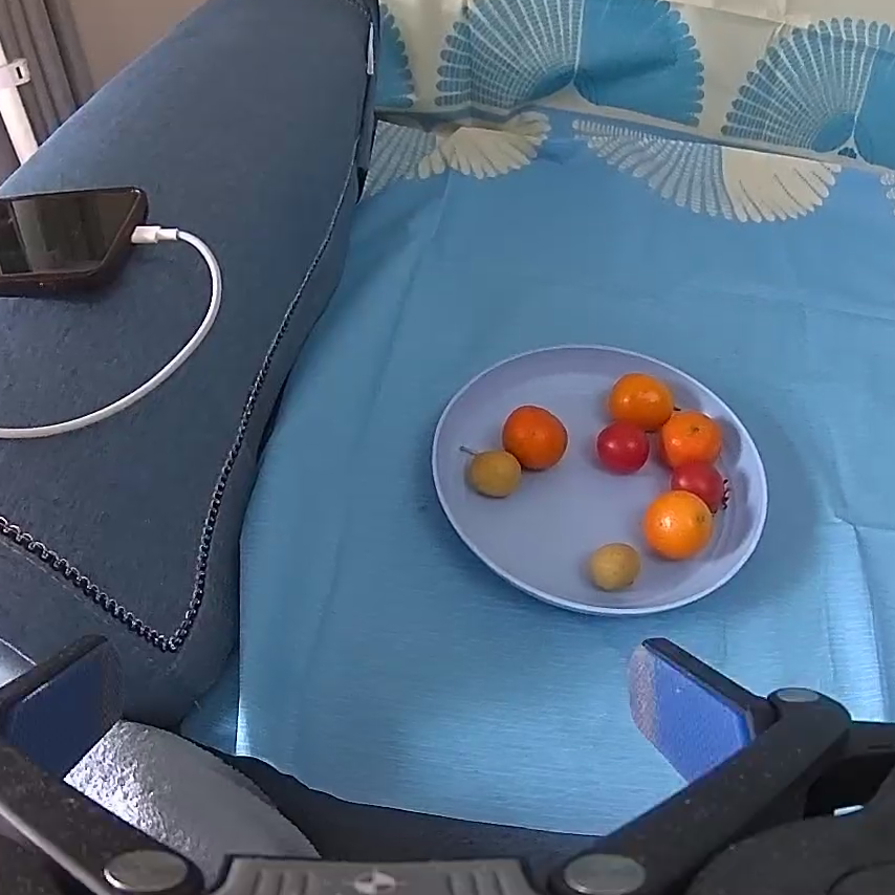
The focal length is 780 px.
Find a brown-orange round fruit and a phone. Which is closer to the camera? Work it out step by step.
Brown-orange round fruit: at (533, 434), depth ≈ 43.1 cm
Phone: at (62, 240), depth ≈ 34.5 cm
Comparison: 34.5 < 43.1
Answer: phone
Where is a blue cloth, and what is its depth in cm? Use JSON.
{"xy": [399, 675], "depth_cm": 37.1}
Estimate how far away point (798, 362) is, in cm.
50.0
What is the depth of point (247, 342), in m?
0.45
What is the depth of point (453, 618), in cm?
38.9
